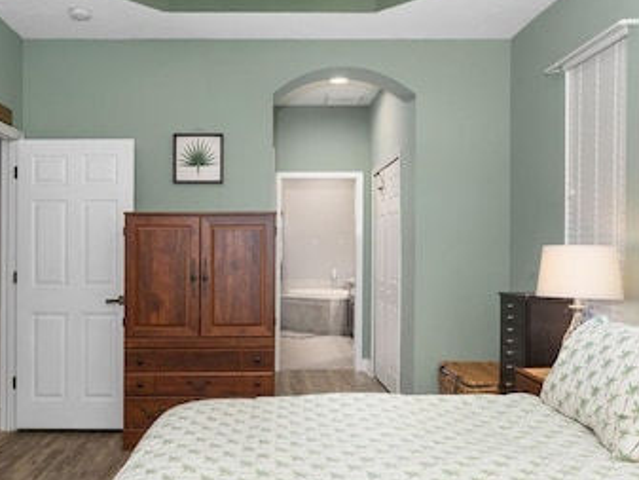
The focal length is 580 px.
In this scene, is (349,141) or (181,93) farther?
(349,141)

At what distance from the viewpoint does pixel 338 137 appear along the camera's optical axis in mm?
6389

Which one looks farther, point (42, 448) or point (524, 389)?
point (42, 448)

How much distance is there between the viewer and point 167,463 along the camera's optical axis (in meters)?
1.53

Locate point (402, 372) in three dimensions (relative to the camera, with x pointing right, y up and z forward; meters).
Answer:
(0.64, -1.03, 4.49)

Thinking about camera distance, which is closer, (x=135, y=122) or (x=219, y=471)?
(x=219, y=471)

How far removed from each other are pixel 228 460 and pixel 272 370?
2.11m

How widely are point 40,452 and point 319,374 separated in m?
2.87

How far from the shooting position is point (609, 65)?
2.95m

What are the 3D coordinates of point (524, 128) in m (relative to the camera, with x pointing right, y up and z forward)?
(1.41, 0.77, 4.03)

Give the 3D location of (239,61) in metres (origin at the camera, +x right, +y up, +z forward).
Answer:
(-0.58, 1.28, 4.23)

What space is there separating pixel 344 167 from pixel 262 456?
195 inches

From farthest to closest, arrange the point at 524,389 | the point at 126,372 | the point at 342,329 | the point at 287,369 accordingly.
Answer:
the point at 342,329, the point at 287,369, the point at 126,372, the point at 524,389

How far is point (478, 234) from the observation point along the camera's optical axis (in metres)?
4.27

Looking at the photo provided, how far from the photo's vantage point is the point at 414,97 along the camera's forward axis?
4269 millimetres

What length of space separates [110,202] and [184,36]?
4.20ft

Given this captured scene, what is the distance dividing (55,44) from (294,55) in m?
1.70

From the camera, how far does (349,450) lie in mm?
1678

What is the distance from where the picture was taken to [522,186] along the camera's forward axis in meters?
4.06

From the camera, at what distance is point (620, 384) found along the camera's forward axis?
1.68 m

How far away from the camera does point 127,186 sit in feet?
13.1

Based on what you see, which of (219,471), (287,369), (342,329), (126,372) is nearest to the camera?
(219,471)

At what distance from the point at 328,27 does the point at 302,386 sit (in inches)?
125
